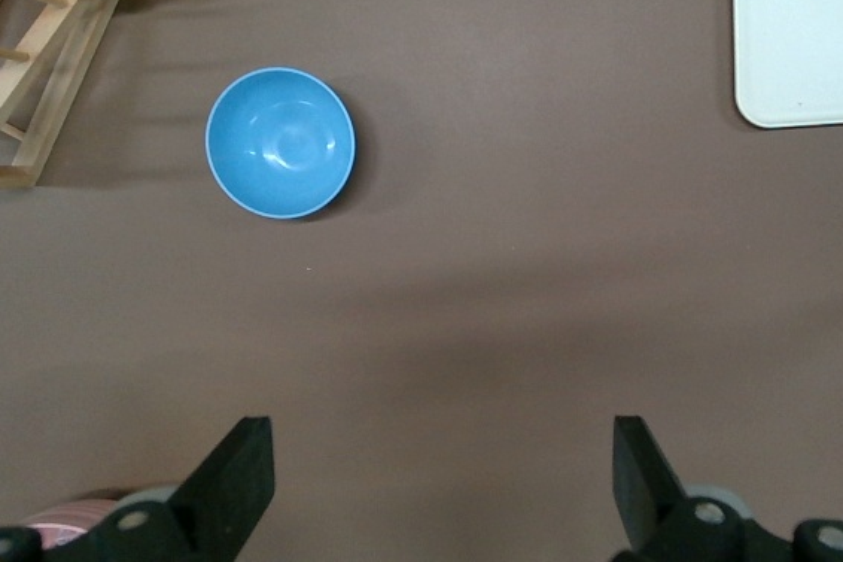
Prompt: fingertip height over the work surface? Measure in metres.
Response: ~0.407m.

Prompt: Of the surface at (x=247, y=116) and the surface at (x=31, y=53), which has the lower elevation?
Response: The surface at (x=247, y=116).

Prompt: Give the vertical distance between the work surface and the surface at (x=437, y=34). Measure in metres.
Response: ~0.000m.

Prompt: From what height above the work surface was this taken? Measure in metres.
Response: ~0.564m.

